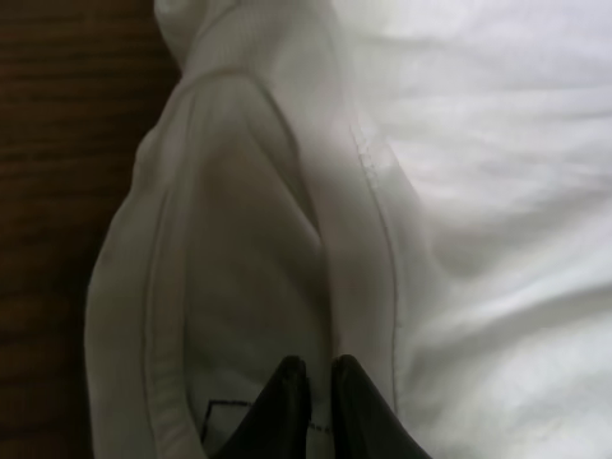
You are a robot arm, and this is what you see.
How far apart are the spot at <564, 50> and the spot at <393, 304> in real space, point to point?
Roughly 10.4 cm
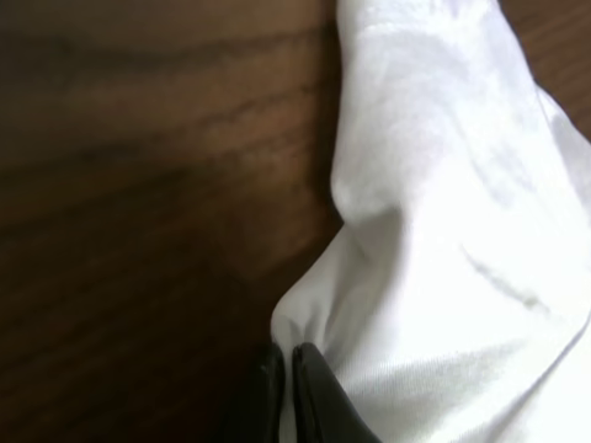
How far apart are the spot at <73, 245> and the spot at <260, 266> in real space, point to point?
Roughly 4.4 cm
